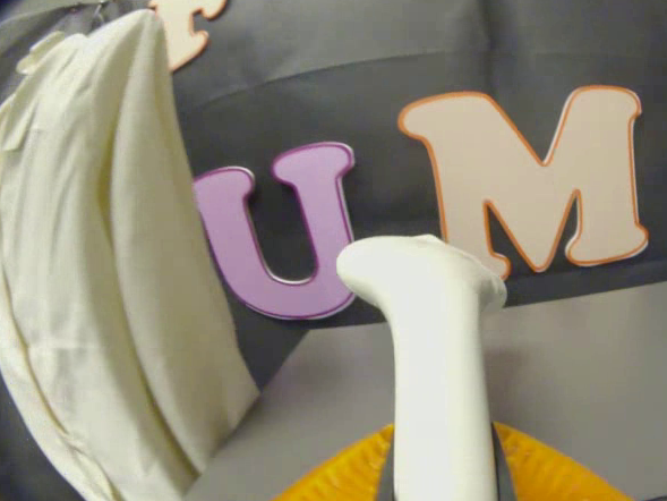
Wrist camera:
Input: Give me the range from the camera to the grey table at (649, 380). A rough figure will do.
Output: 18 cm
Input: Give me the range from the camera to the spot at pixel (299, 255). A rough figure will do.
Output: 60 cm
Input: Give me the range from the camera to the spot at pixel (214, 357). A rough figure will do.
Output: 29 cm
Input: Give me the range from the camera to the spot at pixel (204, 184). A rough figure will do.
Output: 60 cm
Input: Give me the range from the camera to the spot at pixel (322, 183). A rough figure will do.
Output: 55 cm
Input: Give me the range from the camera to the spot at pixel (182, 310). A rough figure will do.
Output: 27 cm
